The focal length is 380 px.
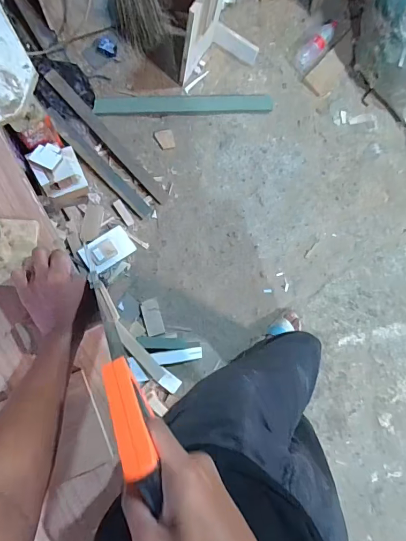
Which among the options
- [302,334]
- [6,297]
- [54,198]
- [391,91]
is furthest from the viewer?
[391,91]

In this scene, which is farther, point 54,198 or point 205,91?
point 205,91

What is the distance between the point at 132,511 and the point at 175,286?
1049 millimetres

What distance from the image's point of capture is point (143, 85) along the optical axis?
1.36 meters

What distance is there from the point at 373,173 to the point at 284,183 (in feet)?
1.14

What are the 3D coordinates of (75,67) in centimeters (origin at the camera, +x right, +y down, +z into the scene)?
(-43.0, -68.5, 128.3)

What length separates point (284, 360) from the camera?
618mm

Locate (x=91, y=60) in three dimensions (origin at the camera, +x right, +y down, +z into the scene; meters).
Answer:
(-0.387, -0.731, 1.323)

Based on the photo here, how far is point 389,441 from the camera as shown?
1.36 m

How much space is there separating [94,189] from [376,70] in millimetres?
1059

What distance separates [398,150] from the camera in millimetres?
1428

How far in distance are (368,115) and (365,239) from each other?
0.47 m

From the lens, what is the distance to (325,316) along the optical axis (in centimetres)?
135.0

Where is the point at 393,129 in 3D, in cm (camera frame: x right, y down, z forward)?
(71.8, -53.0, 143.1)

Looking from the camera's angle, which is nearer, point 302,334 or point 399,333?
point 302,334

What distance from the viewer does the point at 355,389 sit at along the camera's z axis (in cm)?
134.7

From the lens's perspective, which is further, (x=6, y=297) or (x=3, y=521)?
(x=6, y=297)

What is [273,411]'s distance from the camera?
543 mm

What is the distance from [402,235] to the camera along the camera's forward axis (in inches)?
55.48

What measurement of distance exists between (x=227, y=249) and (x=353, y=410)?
72.4cm

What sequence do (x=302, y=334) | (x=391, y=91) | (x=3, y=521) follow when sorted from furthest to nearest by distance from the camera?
(x=391, y=91), (x=302, y=334), (x=3, y=521)

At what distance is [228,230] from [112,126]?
54.5 cm

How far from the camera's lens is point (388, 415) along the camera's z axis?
1.37 m
